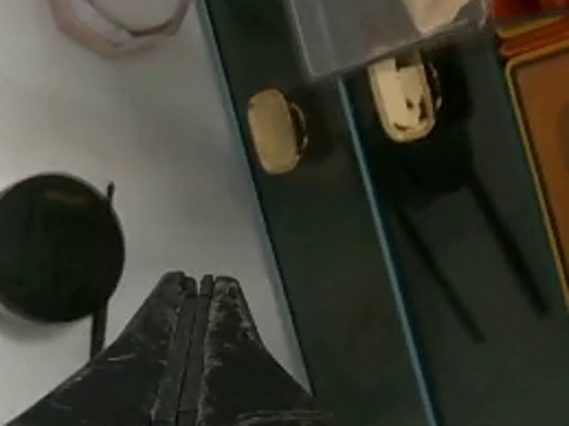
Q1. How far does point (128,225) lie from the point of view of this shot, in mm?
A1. 399 mm

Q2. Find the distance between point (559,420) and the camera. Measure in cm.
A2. 34.8 cm

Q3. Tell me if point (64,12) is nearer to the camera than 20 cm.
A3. No

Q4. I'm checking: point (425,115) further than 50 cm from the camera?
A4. No

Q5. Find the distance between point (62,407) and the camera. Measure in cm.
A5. 8.6 cm

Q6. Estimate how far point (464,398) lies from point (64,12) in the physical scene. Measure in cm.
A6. 24.6 cm

